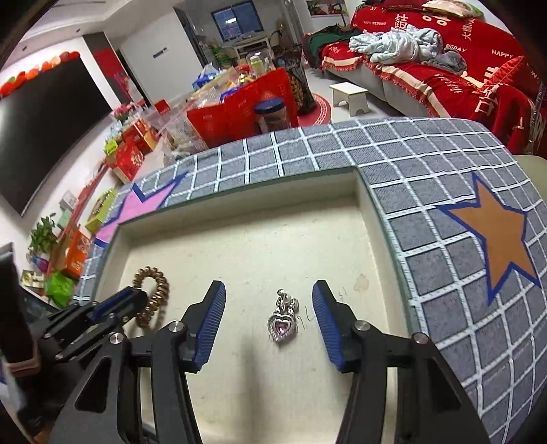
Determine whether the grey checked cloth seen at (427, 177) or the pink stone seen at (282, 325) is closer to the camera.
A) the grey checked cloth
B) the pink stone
B

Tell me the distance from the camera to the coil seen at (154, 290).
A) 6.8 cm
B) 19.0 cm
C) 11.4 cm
B

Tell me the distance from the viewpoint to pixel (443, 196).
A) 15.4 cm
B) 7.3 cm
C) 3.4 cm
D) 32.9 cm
A

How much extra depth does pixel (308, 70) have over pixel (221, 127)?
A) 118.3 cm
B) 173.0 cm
B

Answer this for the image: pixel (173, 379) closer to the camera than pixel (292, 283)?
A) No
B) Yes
B

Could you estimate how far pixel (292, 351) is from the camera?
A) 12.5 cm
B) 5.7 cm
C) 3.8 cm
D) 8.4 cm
A

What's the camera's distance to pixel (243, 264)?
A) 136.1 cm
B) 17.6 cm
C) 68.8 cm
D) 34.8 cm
B

